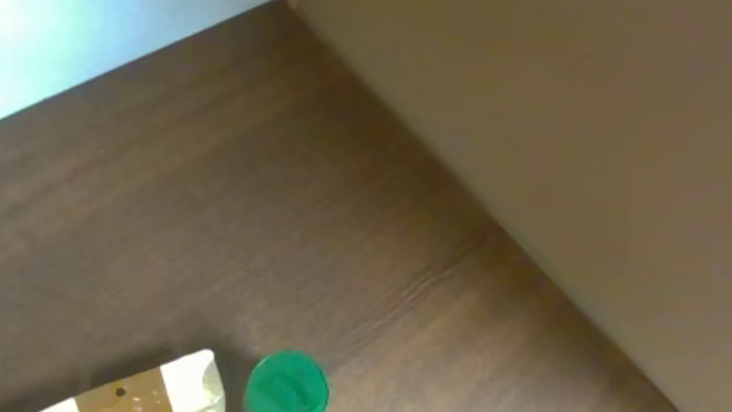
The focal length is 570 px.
What's the camera's distance to point 512,9? Use cm. A rough figure will do. Just the number.

54

From where this photo was taken, how far away is point 681,407? Use cm. A rough figure will do. Just the number.

61

Point 481,243 vs point 516,407, which is nearer the lens?

point 516,407

When you look at this photo, can you tell me which of the two, point 449,136 or point 50,243, is positioned farther away from the camera that took it?

point 449,136

